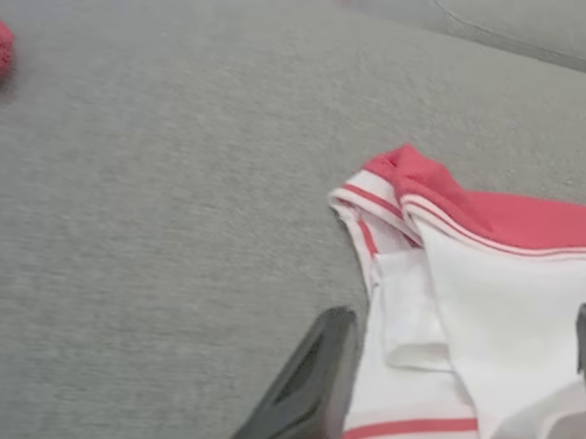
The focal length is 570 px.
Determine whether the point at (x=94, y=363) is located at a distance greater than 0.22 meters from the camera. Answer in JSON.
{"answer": false}

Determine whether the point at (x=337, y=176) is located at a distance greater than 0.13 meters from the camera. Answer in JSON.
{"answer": true}

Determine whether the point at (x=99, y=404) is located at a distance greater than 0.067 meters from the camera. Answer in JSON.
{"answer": true}

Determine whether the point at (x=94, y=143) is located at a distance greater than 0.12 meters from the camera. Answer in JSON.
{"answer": true}

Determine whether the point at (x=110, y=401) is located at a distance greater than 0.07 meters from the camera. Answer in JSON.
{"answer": true}

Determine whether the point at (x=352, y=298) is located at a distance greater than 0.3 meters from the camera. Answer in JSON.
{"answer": false}

